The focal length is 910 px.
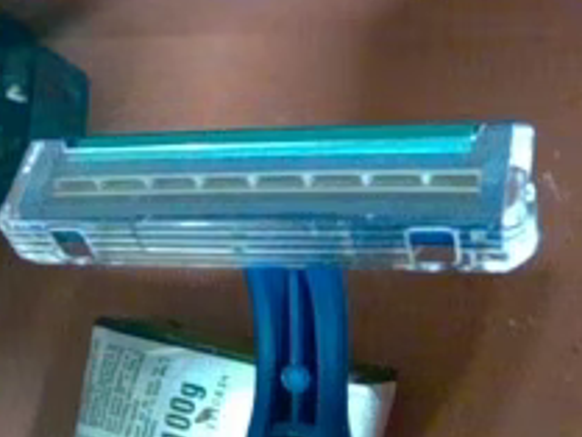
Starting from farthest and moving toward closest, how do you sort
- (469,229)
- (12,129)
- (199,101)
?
(199,101) → (12,129) → (469,229)

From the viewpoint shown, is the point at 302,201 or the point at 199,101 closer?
the point at 302,201

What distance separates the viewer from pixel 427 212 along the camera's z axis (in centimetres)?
7.3

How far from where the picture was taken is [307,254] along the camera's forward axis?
76 mm

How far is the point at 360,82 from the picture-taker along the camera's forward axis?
0.185m

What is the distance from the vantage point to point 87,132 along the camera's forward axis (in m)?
0.198

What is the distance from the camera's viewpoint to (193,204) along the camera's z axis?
0.075 meters

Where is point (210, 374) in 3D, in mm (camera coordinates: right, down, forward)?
(-14, 27, 155)

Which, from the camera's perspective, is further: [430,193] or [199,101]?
[199,101]

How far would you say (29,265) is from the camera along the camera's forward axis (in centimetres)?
19.9

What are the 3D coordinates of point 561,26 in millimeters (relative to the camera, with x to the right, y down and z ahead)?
(51, -36, 179)

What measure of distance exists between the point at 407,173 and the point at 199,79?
0.405 feet

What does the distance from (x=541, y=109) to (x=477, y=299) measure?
38mm

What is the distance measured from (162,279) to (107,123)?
0.036 meters

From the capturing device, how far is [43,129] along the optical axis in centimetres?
17.8

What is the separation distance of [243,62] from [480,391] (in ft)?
0.267

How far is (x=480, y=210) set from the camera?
0.072m

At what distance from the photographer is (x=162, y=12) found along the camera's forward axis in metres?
0.178

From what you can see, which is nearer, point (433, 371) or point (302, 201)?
point (302, 201)

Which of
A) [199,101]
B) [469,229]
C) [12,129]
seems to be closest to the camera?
[469,229]

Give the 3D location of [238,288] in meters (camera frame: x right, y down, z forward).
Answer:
(-0.011, 0.015, 0.188)
